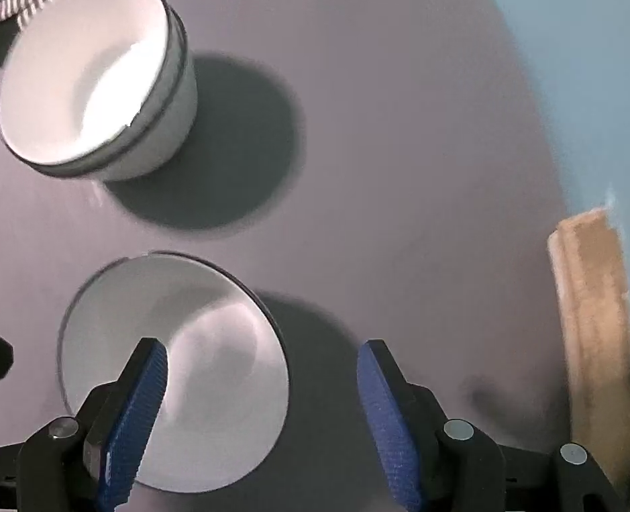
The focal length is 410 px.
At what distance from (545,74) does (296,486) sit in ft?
0.926

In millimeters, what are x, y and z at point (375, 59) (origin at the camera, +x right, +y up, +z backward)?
(39, 118, -230)

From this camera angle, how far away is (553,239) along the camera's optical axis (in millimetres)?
196

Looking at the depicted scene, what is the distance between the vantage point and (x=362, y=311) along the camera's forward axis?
0.219m

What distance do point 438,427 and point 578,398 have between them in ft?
0.531

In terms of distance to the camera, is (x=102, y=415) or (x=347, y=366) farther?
(x=347, y=366)

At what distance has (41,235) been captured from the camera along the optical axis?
9.14 inches

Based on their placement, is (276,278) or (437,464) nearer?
(437,464)

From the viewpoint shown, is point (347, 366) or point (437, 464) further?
point (347, 366)

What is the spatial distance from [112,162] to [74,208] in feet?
0.291

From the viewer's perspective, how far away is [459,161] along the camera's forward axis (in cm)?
22.3

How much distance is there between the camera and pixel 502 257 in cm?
21.7

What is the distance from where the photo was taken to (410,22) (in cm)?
23.1

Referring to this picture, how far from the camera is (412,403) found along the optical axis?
0.293 feet

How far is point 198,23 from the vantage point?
9.37 inches

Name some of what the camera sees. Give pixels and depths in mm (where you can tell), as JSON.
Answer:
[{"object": "grey table", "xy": [414, 147], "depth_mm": 225}, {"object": "single bowl", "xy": [173, 376]}]

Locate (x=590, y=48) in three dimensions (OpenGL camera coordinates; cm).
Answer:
(14.2, 10.1, -15.5)

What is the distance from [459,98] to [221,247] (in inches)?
6.54
